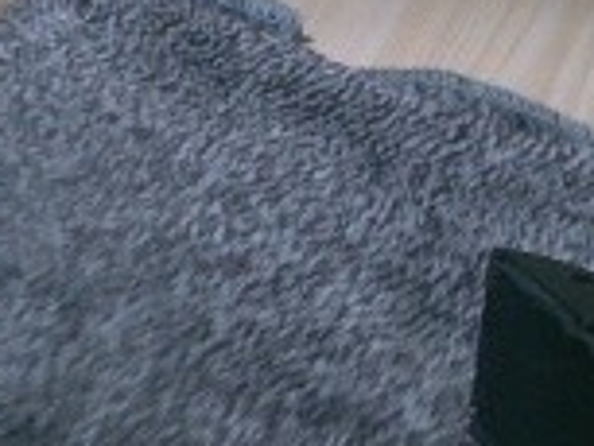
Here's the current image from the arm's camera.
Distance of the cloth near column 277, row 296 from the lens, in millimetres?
157 millimetres
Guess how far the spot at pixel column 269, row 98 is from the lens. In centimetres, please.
17.9 centimetres
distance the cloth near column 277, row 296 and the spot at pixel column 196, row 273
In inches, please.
0.6 inches
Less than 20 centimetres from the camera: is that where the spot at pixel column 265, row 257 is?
Yes
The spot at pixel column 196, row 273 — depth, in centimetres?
15.5 centimetres
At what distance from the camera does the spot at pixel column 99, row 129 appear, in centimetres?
16.5 centimetres
